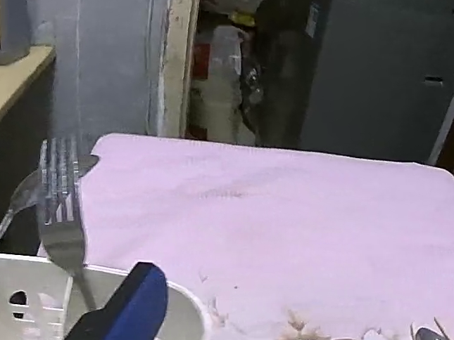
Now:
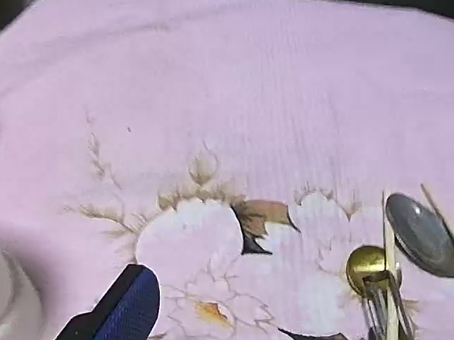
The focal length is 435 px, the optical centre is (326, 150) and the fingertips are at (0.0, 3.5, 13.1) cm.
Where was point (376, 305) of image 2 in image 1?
out of view
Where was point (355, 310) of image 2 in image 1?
out of view
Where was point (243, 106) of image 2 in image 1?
[312, 265]
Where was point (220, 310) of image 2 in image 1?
out of view
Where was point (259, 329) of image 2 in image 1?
out of view
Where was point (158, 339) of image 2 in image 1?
out of view
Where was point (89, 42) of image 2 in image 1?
[182, 204]
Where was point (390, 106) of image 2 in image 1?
[411, 259]
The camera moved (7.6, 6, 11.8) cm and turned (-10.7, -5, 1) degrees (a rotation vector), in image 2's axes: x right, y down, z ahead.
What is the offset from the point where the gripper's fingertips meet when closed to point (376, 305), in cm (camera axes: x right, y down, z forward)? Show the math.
Same point in image 1: out of view, so can't triangulate
Estimated depth ≈ 18.9 cm
Right of the camera ≈ 2.3 cm
Down from the camera ≈ 7.1 cm
Offset = (right, down, depth) − fingertips = (2.3, 7.1, 18.9) − (0.0, 3.5, 13.1) = (2.3, 3.6, 5.8) cm
If I closed now, would that point be between the fingertips? no
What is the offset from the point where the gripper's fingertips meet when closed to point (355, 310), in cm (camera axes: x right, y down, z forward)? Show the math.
Same point in image 1: out of view, so can't triangulate
Estimated depth ≈ 18.7 cm
Right of the camera ≈ 1.3 cm
Down from the camera ≈ 7.2 cm
Offset = (right, down, depth) − fingertips = (1.3, 7.2, 18.7) − (0.0, 3.5, 13.1) = (1.3, 3.7, 5.6) cm
If I closed now, would that point be between the fingertips? no
